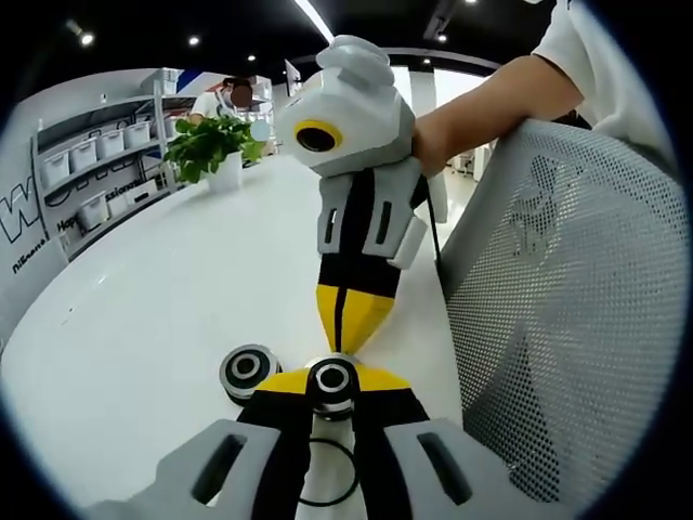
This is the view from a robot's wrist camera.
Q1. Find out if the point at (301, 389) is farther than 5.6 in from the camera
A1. no

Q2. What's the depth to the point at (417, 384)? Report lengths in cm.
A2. 13.0 cm

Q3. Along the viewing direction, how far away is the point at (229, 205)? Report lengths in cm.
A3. 52.2 cm

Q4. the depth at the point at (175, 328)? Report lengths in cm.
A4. 18.1 cm

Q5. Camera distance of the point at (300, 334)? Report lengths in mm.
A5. 176 mm

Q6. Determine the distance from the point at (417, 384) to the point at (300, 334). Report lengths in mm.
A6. 97 mm

